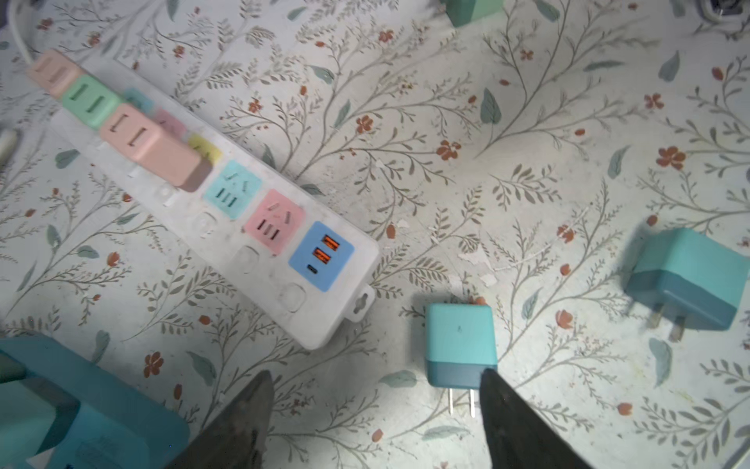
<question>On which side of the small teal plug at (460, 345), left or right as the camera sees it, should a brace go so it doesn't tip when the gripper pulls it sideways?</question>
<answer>left</answer>
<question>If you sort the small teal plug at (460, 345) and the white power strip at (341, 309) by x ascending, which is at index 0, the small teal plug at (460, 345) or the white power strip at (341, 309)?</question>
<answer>the white power strip</answer>
